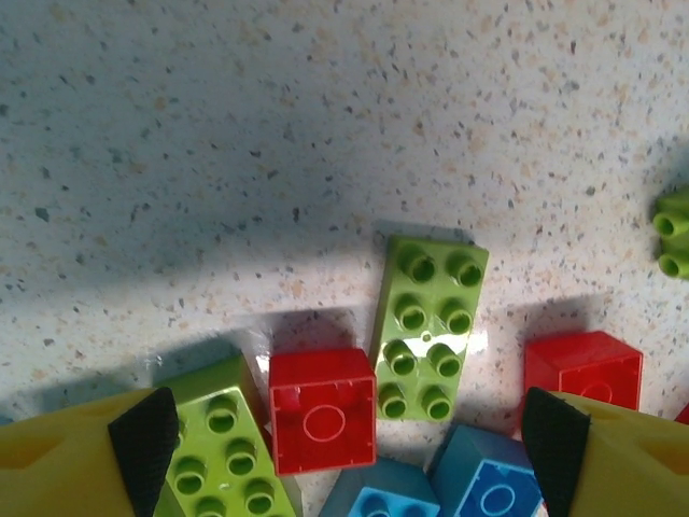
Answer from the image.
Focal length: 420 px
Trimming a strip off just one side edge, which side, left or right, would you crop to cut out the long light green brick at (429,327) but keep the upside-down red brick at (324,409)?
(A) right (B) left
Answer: (A)
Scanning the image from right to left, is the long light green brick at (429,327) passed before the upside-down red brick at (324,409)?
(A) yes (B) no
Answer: (A)
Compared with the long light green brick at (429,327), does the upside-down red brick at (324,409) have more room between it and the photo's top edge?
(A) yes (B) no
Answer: (A)
